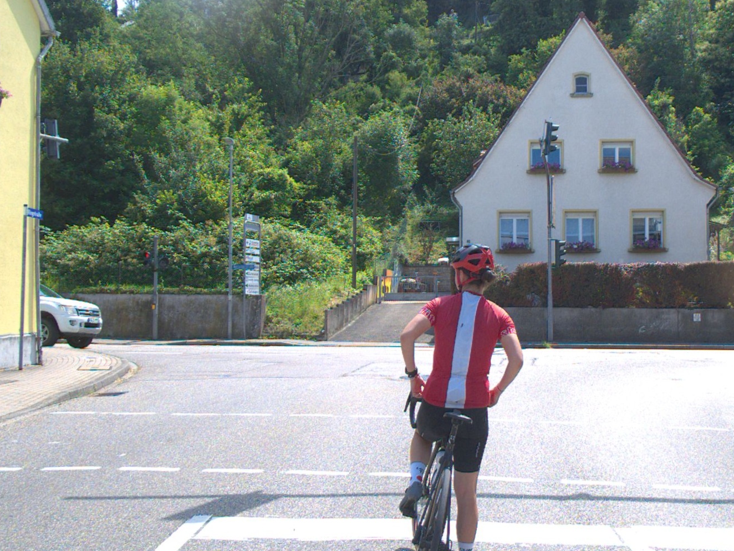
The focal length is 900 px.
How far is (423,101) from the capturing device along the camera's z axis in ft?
224

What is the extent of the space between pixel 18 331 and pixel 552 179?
17.3 meters

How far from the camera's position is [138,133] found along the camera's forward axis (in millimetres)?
42501

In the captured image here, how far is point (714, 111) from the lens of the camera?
69.0 meters

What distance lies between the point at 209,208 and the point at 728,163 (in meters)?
37.7

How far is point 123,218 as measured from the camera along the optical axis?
41894mm

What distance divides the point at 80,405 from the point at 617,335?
2042 centimetres

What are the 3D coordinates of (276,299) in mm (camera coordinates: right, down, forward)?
(-3235, 829, 32591)

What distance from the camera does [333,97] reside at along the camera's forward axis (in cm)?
6685

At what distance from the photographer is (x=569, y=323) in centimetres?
2904

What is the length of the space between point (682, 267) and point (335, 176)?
30086 millimetres

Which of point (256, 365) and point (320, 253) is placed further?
point (320, 253)

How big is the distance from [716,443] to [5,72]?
13492 mm

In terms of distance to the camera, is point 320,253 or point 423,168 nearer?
point 320,253

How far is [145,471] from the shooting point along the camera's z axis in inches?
302

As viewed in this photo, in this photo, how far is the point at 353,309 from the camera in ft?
117

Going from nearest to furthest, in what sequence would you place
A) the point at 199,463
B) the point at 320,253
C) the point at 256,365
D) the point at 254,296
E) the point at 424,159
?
1. the point at 199,463
2. the point at 256,365
3. the point at 254,296
4. the point at 320,253
5. the point at 424,159

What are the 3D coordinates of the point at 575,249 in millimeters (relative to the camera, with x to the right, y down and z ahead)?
(8046, -944, 34043)

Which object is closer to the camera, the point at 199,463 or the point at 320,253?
the point at 199,463

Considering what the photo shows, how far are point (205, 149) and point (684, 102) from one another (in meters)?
41.6

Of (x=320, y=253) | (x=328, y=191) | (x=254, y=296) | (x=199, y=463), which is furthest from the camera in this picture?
(x=328, y=191)

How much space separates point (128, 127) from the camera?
140 feet

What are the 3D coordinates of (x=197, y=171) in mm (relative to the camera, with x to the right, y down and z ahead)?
(-6845, -4002, 37017)
